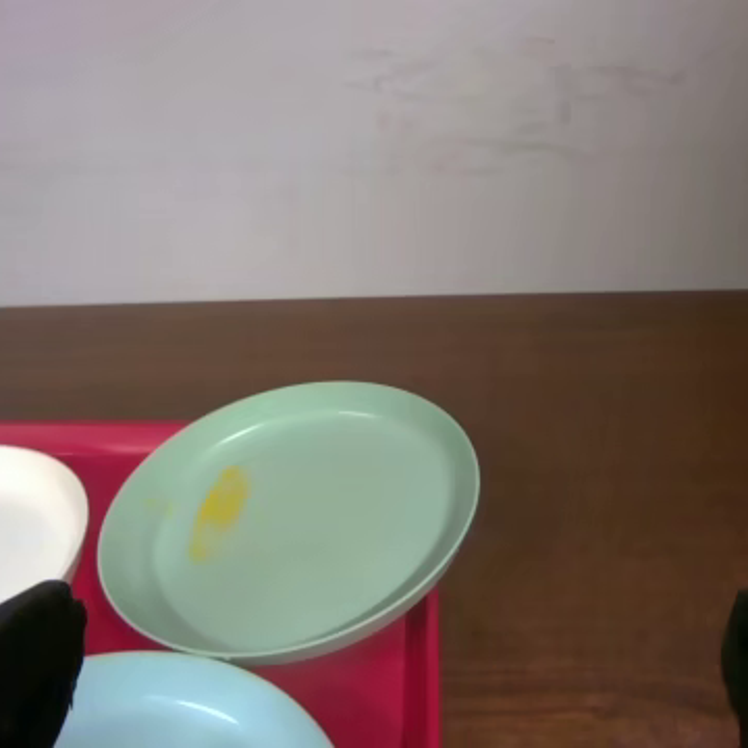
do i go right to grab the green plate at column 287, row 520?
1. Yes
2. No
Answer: 2
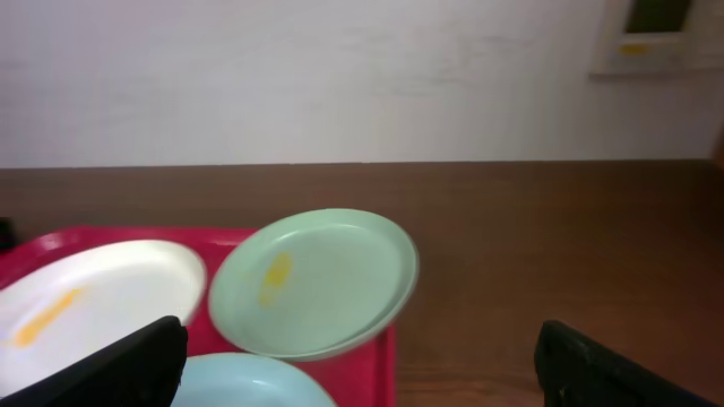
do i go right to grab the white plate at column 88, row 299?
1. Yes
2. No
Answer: 2
